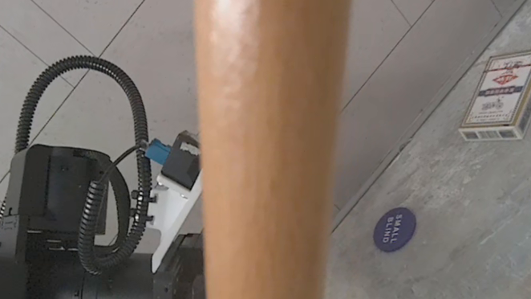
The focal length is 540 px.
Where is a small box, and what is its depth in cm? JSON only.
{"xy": [514, 74], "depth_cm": 54.2}
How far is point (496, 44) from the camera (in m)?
0.604
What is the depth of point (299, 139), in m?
0.049
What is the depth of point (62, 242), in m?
0.402
